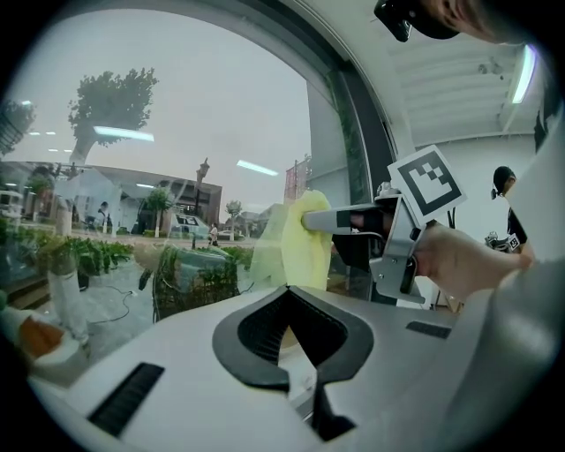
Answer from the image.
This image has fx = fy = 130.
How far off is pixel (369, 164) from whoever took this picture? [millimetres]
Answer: Approximately 590 mm.
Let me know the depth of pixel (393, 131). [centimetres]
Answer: 118.0 cm or so.
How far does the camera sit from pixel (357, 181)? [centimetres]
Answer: About 63.1 cm.
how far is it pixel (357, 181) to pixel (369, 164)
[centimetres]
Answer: My estimate is 11.2 cm.
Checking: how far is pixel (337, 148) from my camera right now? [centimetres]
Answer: 69.3 cm, roughly.
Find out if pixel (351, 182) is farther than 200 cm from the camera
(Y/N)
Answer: N
